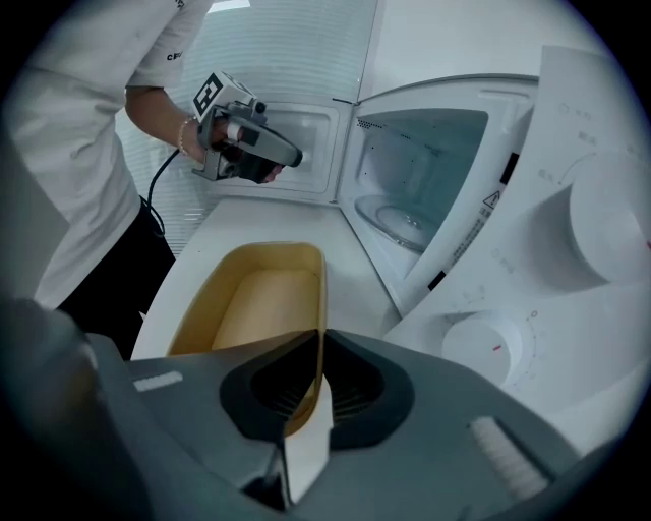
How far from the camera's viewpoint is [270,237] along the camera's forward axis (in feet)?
0.889

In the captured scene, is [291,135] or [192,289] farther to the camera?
[291,135]

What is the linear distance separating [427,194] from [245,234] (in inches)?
18.37

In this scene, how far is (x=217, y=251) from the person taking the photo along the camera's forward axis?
22.6cm

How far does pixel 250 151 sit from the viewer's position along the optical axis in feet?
0.514

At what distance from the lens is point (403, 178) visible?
36.1 cm

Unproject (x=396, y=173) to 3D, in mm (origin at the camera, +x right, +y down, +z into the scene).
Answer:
(185, -222, 353)

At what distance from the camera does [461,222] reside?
0.095 m

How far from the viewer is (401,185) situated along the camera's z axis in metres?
0.373

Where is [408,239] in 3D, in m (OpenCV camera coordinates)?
(0.137, -0.031, 0.236)

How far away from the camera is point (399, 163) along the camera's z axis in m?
0.336

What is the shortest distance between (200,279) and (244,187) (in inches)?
10.47

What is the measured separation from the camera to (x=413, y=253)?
0.216 metres

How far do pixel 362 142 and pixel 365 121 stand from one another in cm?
4.7

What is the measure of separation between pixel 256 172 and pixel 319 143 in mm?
185

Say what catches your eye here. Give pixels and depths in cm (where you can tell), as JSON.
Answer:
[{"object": "yellow container", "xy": [254, 305]}, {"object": "bench", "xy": [268, 219], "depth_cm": 31.5}]

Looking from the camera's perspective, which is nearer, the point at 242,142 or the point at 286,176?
the point at 242,142
